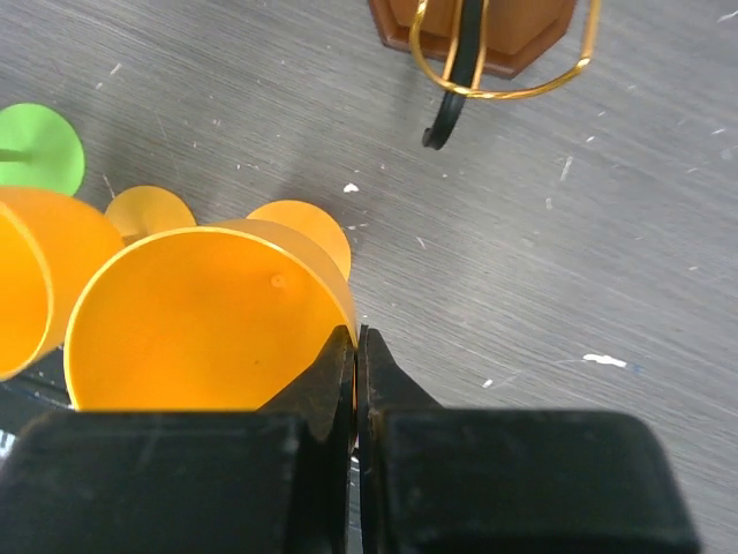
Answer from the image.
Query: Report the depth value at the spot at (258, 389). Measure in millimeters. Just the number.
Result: 167
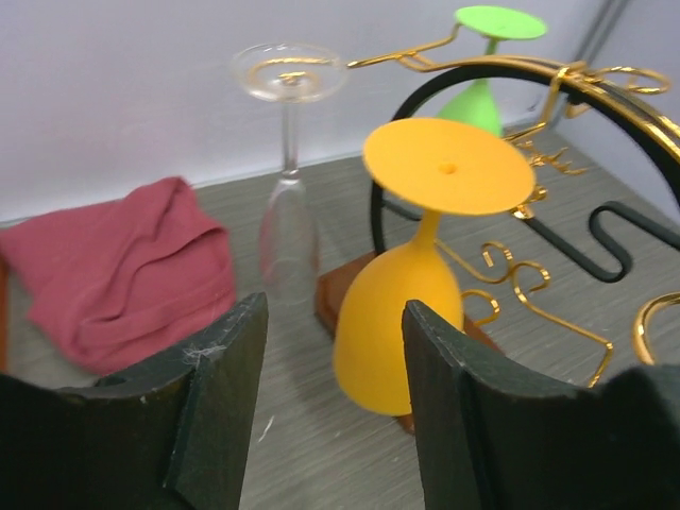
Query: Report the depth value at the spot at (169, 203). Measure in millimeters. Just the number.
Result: 494
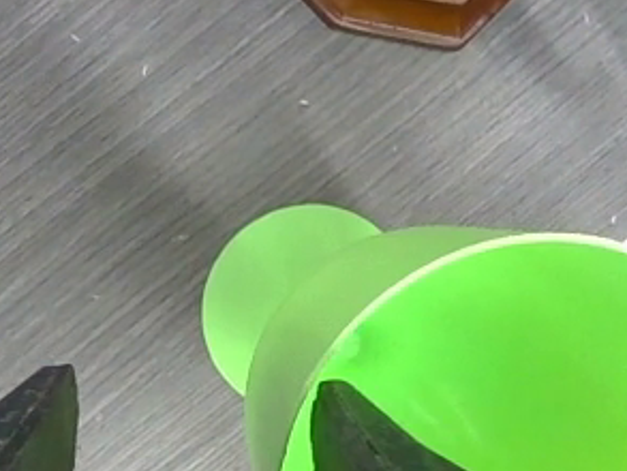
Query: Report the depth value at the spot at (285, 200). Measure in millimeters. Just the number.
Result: 290
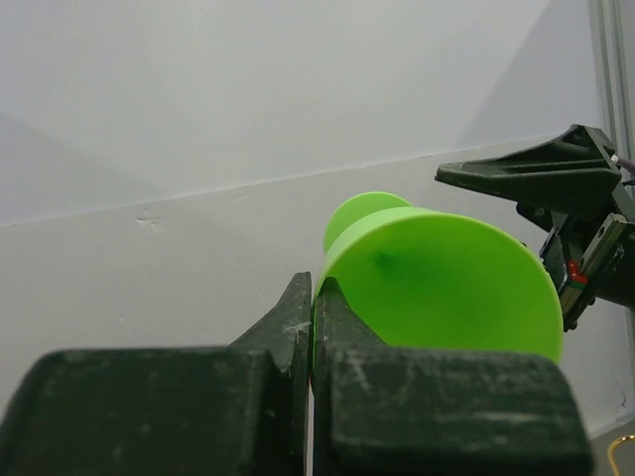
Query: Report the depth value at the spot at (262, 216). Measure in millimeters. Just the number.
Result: 568
